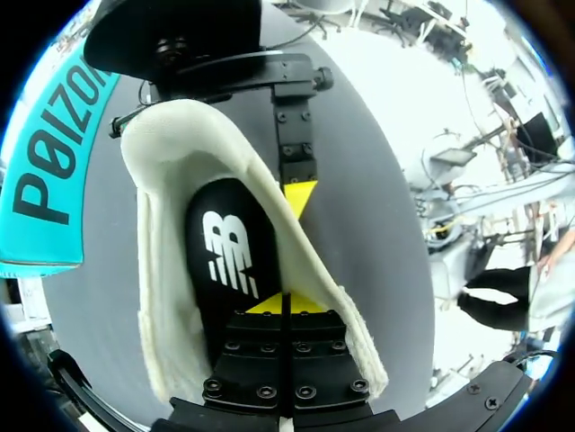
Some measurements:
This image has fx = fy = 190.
### Now find how far the shoe at (181, 145) is from the black insole at (225, 261). Answer in mm. A rough figure will do. Don't use digits.
seventy-eight millimetres

### How far is the surface at (190, 277) from where the picture was taken? Answer in mm. A rough figure will do. Don't use digits.
one hundred eleven millimetres

### i need the depth for the black insole at (225, 261)
Answer in mm. A rough figure will do. Don't use digits.
one hundred fifteen millimetres

